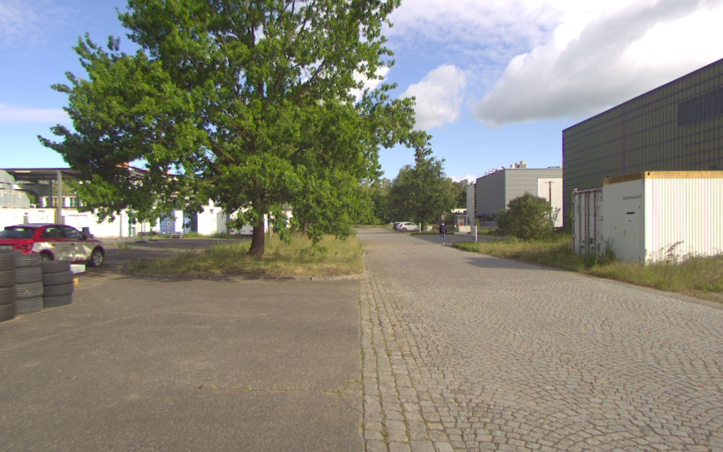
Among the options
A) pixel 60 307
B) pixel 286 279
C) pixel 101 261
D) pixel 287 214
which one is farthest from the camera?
pixel 101 261

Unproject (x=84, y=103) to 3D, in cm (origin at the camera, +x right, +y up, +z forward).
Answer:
(-591, 252, 1018)

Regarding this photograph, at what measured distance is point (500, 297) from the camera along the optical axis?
32.7ft

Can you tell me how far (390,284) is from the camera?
12.6 metres

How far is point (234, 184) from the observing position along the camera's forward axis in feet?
36.8

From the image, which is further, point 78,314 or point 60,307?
point 60,307

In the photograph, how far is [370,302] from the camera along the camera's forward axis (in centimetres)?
946

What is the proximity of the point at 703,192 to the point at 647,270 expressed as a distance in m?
3.77

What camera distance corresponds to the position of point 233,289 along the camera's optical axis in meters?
10.9

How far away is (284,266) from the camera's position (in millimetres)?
14193

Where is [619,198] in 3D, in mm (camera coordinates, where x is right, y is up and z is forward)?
(8027, 816, 15858)

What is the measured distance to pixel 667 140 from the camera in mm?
34773

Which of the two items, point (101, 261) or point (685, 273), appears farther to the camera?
point (101, 261)

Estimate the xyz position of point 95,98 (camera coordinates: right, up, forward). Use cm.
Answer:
(-589, 271, 1055)

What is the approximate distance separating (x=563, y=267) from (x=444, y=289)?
6.80m

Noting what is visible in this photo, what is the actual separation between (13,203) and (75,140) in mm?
46900

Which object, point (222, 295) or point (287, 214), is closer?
point (222, 295)

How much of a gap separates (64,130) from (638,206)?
16.1 meters

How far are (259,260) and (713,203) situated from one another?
12904 mm

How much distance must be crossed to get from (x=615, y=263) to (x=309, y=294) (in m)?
8.66

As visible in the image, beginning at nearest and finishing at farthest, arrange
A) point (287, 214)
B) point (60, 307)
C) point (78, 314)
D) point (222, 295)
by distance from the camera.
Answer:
point (78, 314), point (60, 307), point (222, 295), point (287, 214)

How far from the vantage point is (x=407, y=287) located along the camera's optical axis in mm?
11680

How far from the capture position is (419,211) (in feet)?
232
